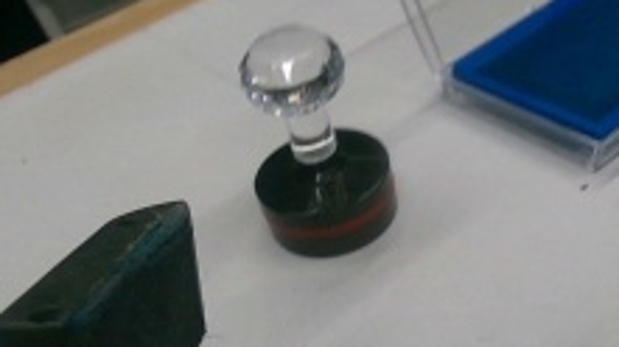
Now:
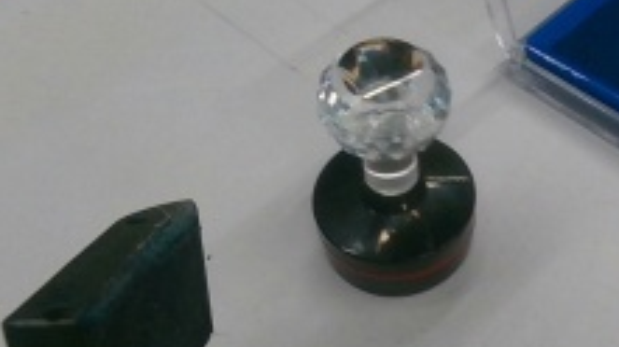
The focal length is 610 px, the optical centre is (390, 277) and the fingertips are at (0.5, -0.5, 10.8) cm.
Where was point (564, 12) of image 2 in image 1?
[488, 45]
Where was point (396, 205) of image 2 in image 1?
[318, 173]
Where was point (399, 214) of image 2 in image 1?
[321, 181]
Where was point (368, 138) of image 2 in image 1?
[287, 109]
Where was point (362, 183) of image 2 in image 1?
[292, 159]
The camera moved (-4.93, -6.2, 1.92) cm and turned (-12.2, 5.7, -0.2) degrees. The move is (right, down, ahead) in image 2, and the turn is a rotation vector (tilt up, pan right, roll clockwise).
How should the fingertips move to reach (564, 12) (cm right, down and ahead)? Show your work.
Same point in image 1: (488, 45)
Lens distortion: small
Corrected for the turn = (488, 45) rotated by (12.2, -5.7, 0.2) degrees = (435, -115)
Disparity in x = 435 - 564 = -129 px
Pixels from centre = 435 - 390 = 45 px
Depth = (focal length * move right - pixels from centre * move ahead) / disparity = (610 * (-4.93) - 45 * 1.92) / (-129) = (-3007.3 - 86.4) / (-129) = -3093.7 / (-129) = 24.0 cm
Right of the camera = (x - centre x) * depth / focal length = (564 - 390) * 24.0 / 610 = 6.8 cm
Down from the camera = (y - centre y) * depth / focal length = (12 - 277) * 24.0 / 610 = -10.4 cm
Offset = (right, down, depth) - fingertips = (6.8, -10.4, 24.0) - (0.5, -0.5, 10.8) = (6.3, -9.9, 13.2) cm
If I closed now, would that point be between the fingertips? no
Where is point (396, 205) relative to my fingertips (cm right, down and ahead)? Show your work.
Same point in image 1: (318, 173)
Lens distortion: small
Corrected for the turn = (318, 173) rotated by (12.2, -5.7, 0.2) degrees = (249, 28)
Disparity in y = 28 - 205 = -177 px
Pixels from centre = 28 - 277 = -249 px
Depth = (focal length * move down - pixels from centre * move ahead) / disparity = (610 * (-6.2) - (-249) * 1.92) / (-177) = (-3782 - (-478.08)) / (-177) = -3303.92 / (-177) = 18.7 cm
Right of the camera = (x - centre x) * depth / focal length = (396 - 390) * 18.7 / 610 = 0.2 cm
Down from the camera = (y - centre y) * depth / focal length = (205 - 277) * 18.7 / 610 = -2.2 cm
Offset = (right, down, depth) - fingertips = (0.2, -2.2, 18.7) - (0.5, -0.5, 10.8) = (-0.3, -1.7, 7.9) cm
If I closed now, would that point be between the fingertips? no
